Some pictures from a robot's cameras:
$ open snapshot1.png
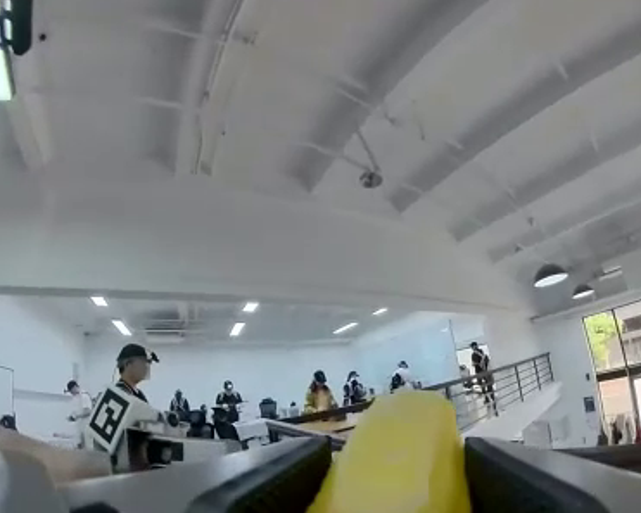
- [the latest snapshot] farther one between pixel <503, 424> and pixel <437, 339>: pixel <437, 339>
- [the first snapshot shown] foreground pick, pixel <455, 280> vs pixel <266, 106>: pixel <266, 106>
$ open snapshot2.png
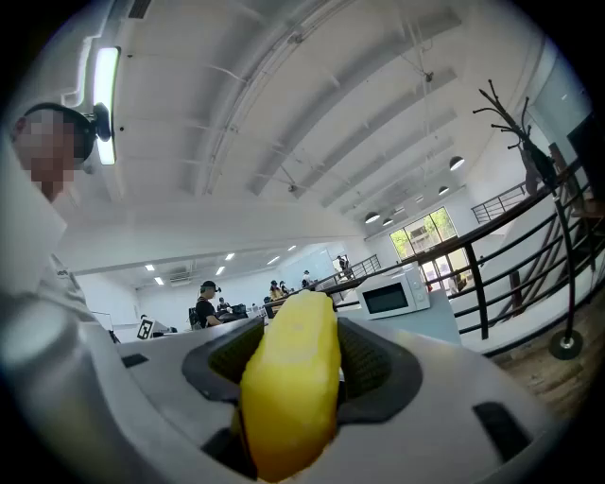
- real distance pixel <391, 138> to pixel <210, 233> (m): 5.1
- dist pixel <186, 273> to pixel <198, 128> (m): 6.0
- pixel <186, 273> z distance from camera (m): 5.3
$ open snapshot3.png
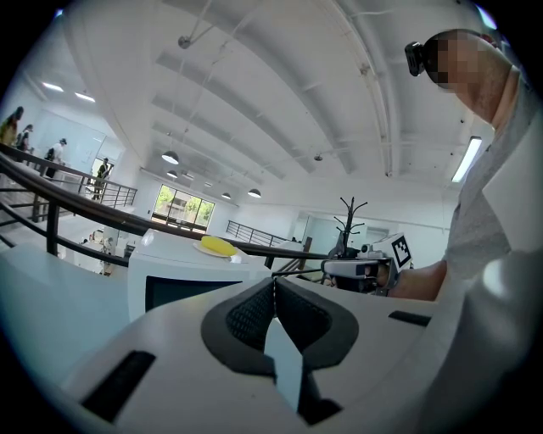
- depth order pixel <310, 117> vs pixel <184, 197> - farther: pixel <184, 197>
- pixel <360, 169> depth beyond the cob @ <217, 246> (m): 3.0
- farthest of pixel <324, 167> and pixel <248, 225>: pixel <248, 225>
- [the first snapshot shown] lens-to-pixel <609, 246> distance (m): 3.7
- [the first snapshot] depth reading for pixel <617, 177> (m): 2.5
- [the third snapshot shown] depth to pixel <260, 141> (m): 3.8
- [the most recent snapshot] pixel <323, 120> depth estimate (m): 2.3
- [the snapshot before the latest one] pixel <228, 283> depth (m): 6.1
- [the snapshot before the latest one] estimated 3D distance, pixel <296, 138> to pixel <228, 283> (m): 6.2
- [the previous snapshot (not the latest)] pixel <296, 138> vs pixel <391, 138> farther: pixel <391, 138>
